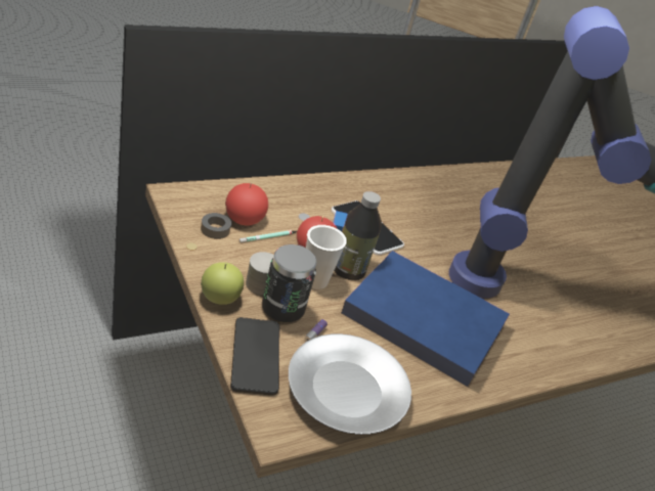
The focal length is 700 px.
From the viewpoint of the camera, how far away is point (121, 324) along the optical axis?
5.873 ft

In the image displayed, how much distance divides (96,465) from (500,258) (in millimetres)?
977

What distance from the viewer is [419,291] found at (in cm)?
120.8

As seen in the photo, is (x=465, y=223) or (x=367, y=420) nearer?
(x=367, y=420)

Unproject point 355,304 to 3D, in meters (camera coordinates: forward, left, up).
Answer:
(1.146, -0.046, -0.096)

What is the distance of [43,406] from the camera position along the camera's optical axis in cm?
161.9

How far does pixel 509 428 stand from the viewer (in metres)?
1.877

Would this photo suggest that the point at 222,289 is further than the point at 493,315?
No

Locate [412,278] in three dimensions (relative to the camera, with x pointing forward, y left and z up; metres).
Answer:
(1.231, -0.150, -0.058)

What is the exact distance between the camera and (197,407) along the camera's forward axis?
1.710m

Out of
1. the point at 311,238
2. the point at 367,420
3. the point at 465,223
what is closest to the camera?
the point at 367,420

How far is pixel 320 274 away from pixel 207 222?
0.766 ft

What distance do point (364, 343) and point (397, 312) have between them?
0.089 m

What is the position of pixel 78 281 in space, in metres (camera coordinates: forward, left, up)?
(1.948, 0.693, -0.101)

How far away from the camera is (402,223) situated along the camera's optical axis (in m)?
1.415

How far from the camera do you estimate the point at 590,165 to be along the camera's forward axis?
180.6 centimetres

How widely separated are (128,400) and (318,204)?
70.5 centimetres

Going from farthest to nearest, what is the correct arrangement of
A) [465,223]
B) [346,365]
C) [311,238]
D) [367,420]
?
1. [465,223]
2. [311,238]
3. [346,365]
4. [367,420]

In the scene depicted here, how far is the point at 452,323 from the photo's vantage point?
1.161 metres

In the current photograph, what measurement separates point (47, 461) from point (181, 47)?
0.925 m

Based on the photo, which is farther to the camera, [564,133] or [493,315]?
[493,315]

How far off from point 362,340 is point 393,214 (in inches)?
15.83

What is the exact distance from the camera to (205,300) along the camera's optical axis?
1.125 m
